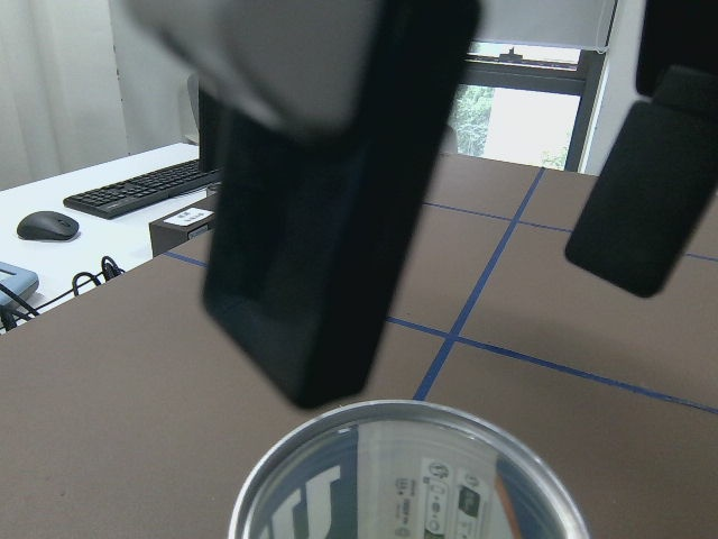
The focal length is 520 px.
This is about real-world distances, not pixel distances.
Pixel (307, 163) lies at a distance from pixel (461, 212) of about 0.871m.
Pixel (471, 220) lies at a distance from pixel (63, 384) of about 0.640m.
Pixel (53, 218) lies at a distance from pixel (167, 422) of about 0.717m.
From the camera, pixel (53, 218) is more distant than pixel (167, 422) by 0.542m.
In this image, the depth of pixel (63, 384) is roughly 0.455m.
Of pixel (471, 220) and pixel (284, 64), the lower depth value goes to pixel (284, 64).
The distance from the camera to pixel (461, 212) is 0.904m.
